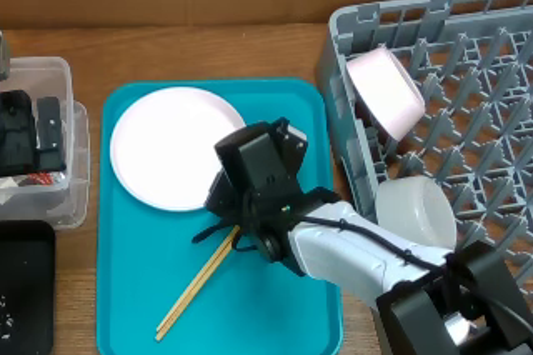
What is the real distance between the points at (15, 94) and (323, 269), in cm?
31.0
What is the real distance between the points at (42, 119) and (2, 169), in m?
0.058
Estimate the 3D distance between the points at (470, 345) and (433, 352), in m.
0.047
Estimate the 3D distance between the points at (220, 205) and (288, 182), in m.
0.137
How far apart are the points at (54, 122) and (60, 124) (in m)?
0.006
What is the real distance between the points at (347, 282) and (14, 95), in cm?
32.8
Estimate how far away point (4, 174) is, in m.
0.666
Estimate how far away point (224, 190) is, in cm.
88.3
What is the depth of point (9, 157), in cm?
64.9
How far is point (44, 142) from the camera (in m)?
0.669
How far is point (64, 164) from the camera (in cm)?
66.8
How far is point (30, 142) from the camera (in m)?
0.648
